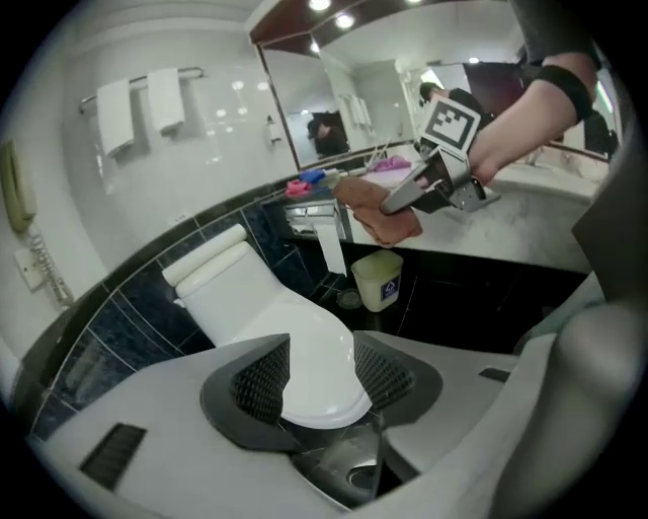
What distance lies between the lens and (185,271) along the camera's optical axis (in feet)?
1.688

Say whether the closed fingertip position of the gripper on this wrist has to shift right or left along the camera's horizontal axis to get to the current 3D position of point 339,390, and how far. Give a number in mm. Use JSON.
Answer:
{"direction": "right", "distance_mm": 37}

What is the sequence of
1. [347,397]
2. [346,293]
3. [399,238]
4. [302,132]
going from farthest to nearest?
[346,293] → [302,132] → [347,397] → [399,238]

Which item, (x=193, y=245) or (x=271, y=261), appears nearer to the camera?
(x=193, y=245)

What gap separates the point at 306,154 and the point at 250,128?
388 millimetres

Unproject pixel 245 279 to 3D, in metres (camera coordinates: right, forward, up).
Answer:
(-0.314, 0.597, -0.094)

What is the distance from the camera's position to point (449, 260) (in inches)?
33.37

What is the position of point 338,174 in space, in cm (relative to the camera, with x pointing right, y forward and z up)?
(9.9, 79.5, 45.9)

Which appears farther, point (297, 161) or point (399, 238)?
point (297, 161)

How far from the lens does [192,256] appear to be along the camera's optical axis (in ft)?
1.778

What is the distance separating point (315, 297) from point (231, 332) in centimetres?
72.7

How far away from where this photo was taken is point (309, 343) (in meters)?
0.432

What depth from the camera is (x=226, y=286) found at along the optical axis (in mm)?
538

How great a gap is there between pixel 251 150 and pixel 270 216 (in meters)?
0.388

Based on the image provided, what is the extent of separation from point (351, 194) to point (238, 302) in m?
0.596

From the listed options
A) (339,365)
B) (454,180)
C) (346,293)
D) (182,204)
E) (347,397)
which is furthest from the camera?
(346,293)

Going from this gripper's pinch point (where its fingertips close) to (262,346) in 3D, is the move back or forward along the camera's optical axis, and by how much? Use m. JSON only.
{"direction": "back", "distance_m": 0.024}

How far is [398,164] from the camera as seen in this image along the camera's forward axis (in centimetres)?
53.5

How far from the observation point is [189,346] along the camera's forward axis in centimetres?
57.2

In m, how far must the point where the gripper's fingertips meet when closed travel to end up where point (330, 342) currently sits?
0.365

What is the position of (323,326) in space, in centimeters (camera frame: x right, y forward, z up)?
(0.8, 46.7, -22.7)

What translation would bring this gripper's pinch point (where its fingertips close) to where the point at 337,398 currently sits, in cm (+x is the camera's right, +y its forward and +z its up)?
(3.1, 17.0, -28.0)

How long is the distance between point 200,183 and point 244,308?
59.9 centimetres

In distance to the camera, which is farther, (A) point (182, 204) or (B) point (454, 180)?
(A) point (182, 204)

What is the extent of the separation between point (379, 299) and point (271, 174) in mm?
960

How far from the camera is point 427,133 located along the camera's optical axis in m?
0.130

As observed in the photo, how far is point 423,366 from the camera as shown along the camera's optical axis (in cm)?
5.5
